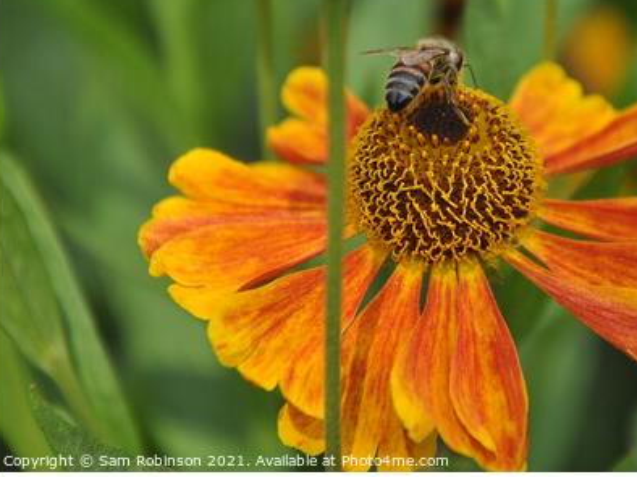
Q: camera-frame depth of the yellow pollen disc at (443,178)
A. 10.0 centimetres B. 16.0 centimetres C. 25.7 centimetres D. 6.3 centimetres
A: C.
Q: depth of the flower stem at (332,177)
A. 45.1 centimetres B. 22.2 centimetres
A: B.
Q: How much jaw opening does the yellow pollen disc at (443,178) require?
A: 2.0 centimetres
